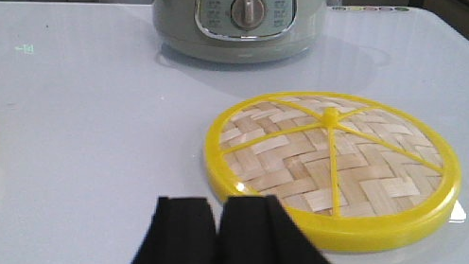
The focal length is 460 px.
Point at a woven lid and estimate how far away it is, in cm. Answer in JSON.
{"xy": [363, 177], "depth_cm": 36.1}
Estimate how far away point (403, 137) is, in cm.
41.3
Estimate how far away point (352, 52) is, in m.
0.669
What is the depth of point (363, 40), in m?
0.715
